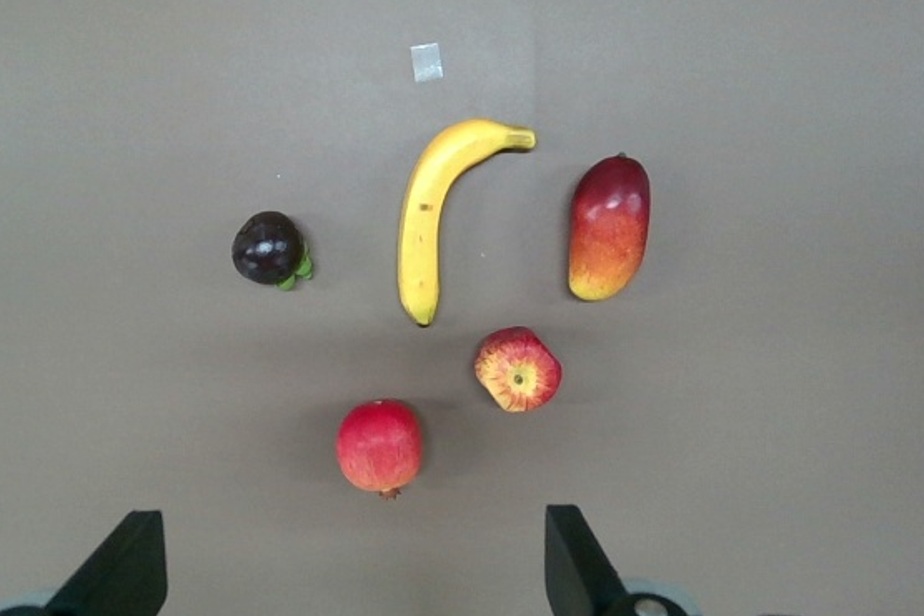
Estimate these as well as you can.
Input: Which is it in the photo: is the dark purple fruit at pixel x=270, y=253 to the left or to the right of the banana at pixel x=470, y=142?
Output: left
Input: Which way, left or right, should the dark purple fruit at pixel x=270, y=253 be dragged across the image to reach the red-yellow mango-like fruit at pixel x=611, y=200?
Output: right
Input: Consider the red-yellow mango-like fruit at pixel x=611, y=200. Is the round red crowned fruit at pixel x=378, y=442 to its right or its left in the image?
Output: left
